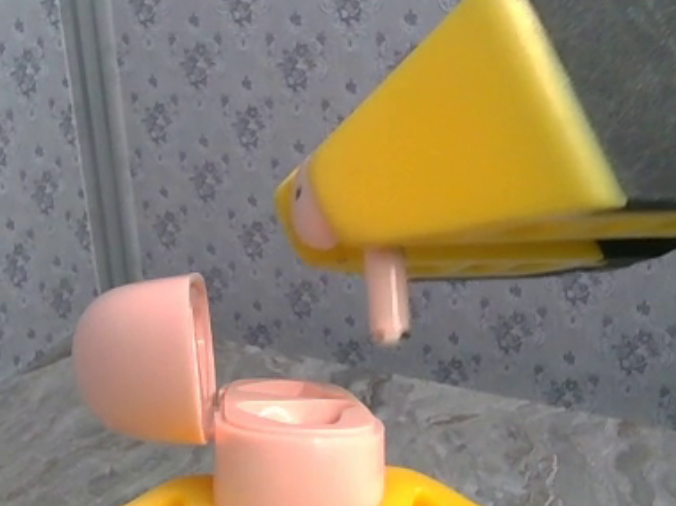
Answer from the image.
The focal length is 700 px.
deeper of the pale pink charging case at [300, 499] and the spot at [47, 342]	the spot at [47, 342]
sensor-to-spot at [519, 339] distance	0.730 m
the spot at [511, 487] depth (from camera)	0.559 m
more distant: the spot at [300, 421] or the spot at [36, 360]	the spot at [36, 360]
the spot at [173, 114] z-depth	0.779 m
